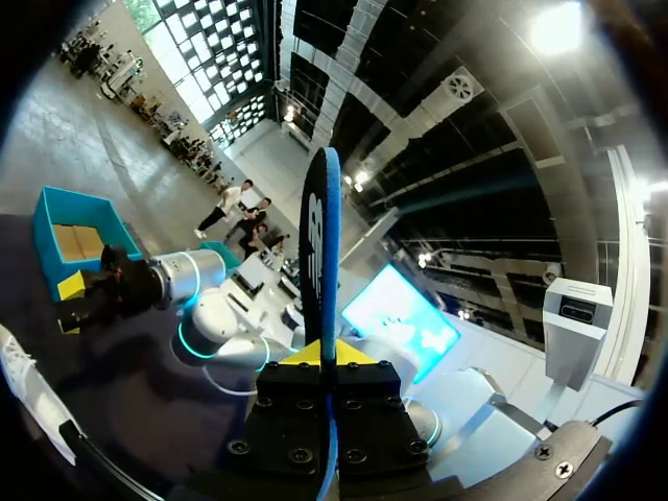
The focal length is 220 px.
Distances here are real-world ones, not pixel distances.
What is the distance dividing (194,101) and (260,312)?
27.106 feet

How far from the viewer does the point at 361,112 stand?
5.388 m

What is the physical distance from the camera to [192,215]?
13.711 feet

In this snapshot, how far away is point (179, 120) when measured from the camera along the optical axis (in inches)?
208.25

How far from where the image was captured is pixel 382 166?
641.9cm

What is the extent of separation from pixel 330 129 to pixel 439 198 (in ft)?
14.109

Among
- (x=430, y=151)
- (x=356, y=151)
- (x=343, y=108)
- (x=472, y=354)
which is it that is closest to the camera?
(x=472, y=354)

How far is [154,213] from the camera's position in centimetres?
267.5

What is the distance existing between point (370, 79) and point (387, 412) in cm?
608.8

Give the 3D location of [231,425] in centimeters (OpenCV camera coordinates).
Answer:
(-31.6, 53.1, 48.5)

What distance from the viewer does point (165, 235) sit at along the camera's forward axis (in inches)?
102.90

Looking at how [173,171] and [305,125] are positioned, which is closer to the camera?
[173,171]

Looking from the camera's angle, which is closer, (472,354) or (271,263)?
(472,354)

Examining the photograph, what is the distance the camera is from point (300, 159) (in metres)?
8.334

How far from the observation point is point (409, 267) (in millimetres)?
8453

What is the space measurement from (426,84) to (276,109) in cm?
724.2

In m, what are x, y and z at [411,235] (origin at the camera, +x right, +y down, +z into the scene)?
(3.017, -0.775, 7.991)

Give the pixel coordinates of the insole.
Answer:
[326, 240]
